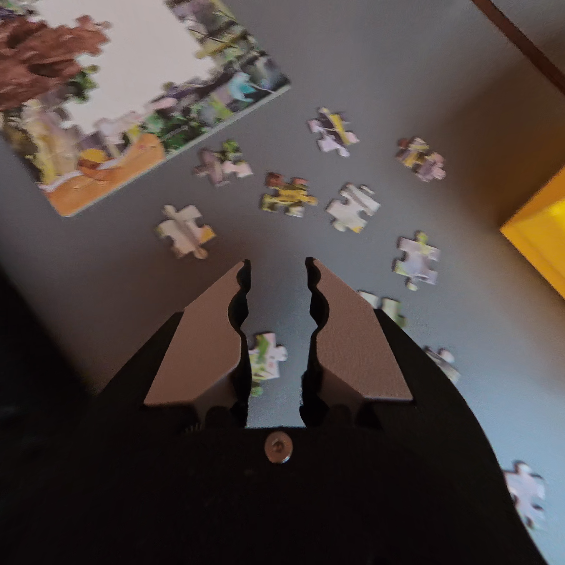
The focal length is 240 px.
* **farther from viewpoint point (418, 322) vs point (204, 417):** point (418, 322)
* **point (300, 88) distance from viewpoint (centimetres):** 21.3
* **point (315, 342) depth from viewpoint (centimetres):** 8.0
* **depth at point (49, 457) (centimetres):** 13.1
* **point (392, 187) z-depth (centimetres):** 20.5
